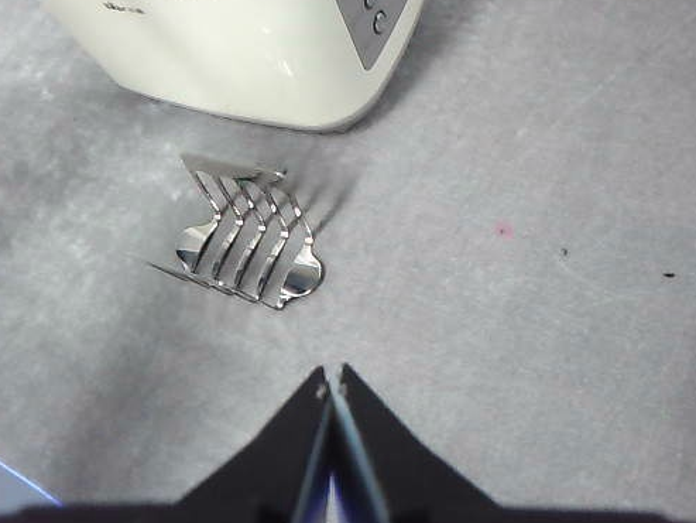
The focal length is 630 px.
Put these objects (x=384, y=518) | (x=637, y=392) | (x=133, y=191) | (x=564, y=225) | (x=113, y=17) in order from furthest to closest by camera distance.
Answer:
1. (x=133, y=191)
2. (x=113, y=17)
3. (x=564, y=225)
4. (x=637, y=392)
5. (x=384, y=518)

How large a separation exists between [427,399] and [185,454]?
149mm

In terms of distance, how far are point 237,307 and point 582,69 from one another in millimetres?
267

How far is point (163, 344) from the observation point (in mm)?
418

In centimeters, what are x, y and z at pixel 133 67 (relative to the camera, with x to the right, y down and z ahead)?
(-15.2, -13.8, 45.0)

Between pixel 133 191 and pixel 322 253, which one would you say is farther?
pixel 133 191

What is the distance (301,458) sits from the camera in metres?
0.090

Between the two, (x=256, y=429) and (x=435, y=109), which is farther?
(x=435, y=109)

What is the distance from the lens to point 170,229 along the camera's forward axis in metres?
0.456

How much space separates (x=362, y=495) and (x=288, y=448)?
1.2cm

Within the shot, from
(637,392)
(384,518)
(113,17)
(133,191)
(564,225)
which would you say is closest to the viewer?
(384,518)

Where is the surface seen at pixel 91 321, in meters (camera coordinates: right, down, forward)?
(-0.180, 0.042, 0.443)

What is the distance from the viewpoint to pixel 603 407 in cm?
32.4

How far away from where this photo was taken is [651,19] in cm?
40.8

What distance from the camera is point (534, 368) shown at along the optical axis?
34.1 centimetres

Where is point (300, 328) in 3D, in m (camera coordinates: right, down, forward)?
(-0.030, 0.042, 0.393)

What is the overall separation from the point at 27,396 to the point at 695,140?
1.476 feet

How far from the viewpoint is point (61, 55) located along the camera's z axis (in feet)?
1.899

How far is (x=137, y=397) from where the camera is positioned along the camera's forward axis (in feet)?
1.335

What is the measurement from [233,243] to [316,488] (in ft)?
1.138

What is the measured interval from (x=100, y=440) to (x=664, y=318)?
0.337 m

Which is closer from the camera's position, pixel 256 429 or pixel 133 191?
pixel 256 429

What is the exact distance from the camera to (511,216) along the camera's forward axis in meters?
0.381
